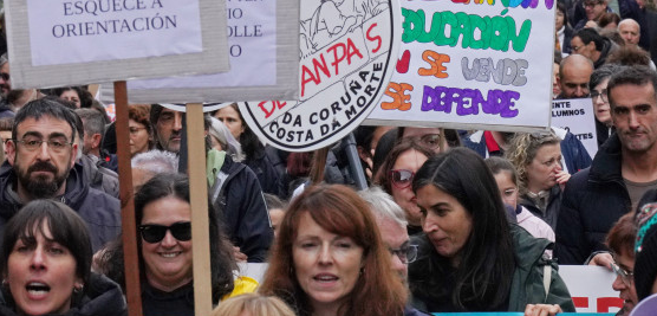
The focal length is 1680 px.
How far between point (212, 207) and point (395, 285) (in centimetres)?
123

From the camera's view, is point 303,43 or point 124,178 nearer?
point 124,178

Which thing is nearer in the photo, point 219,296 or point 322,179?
point 219,296

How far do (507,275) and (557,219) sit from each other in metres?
2.19

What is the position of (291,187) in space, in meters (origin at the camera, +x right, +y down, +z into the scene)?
(-0.20, 0.16, 9.10)

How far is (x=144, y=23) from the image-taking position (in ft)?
15.7

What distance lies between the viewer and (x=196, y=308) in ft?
16.8

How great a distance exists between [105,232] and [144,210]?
1399 millimetres

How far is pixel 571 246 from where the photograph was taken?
7.39 m

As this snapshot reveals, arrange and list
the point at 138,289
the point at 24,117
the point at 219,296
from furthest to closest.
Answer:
the point at 24,117 → the point at 219,296 → the point at 138,289

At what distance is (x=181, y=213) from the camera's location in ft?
18.5

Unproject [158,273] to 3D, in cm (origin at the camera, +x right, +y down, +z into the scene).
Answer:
(-57, 39, 569)

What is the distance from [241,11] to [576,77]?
5064 mm

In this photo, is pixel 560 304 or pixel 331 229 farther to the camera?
pixel 560 304

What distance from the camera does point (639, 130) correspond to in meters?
7.39

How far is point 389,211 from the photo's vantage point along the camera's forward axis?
564cm

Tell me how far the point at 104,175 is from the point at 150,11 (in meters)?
3.49

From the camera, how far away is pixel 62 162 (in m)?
7.05

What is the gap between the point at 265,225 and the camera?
7.55 metres

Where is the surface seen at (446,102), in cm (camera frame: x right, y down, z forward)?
(54, -26, 778)

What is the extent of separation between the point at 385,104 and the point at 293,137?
0.82 meters

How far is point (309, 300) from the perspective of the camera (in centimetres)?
492

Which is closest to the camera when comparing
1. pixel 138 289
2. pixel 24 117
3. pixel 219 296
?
pixel 138 289
